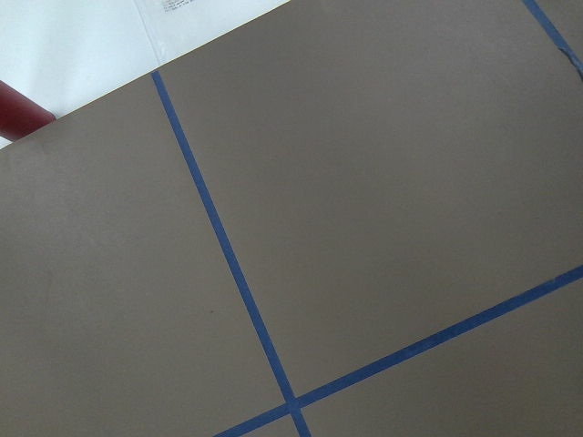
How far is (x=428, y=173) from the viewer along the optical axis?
42.6 cm

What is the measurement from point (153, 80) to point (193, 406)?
36.2 cm

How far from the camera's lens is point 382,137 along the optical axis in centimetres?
44.2

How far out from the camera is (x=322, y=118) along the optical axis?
1.495 feet

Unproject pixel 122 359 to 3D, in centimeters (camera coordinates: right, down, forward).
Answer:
(-17.3, 14.1, 43.3)

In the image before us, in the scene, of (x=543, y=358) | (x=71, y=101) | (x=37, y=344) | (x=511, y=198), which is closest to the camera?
(x=543, y=358)

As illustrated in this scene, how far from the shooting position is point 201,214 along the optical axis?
45.4cm

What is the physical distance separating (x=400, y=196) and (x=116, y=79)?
0.46 metres

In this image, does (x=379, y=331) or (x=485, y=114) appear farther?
(x=485, y=114)

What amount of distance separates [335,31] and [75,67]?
41.2 cm

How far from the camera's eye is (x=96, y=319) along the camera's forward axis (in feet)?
1.46

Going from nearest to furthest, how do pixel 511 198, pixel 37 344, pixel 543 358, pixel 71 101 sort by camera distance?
pixel 543 358
pixel 511 198
pixel 37 344
pixel 71 101

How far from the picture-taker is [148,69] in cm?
61.9

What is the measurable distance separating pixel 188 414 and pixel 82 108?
0.37 meters

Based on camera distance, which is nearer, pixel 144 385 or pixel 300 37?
pixel 144 385

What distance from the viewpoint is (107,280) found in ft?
1.49

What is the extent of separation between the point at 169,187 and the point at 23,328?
0.718ft

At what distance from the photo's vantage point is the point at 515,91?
0.43 meters

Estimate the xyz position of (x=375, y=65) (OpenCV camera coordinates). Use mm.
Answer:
(91, -169, 459)

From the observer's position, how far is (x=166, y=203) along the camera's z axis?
46.2 centimetres

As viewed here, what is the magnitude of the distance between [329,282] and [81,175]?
1.008 feet

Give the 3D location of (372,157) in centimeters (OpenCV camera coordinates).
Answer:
(8.3, -6.6, 43.9)

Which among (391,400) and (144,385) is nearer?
(391,400)
